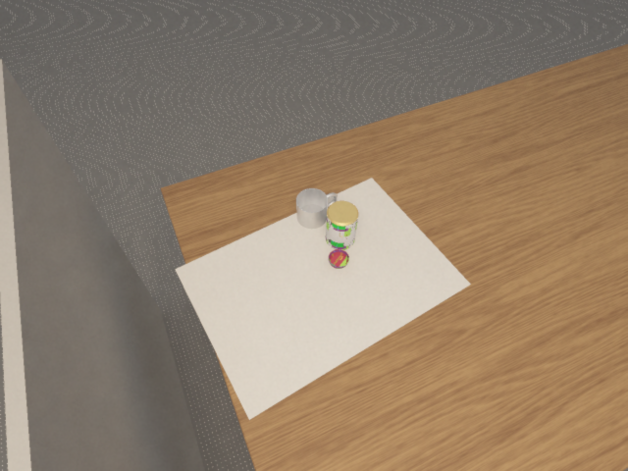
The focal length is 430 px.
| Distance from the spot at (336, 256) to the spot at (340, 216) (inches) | 4.5 |
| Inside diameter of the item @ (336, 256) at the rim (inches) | 1.9 |
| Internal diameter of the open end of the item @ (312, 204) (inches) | 3.0 |
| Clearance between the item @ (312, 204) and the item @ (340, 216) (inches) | 0.9 |
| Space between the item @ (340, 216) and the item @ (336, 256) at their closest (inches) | 0.3 |
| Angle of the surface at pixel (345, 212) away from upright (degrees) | 90 |
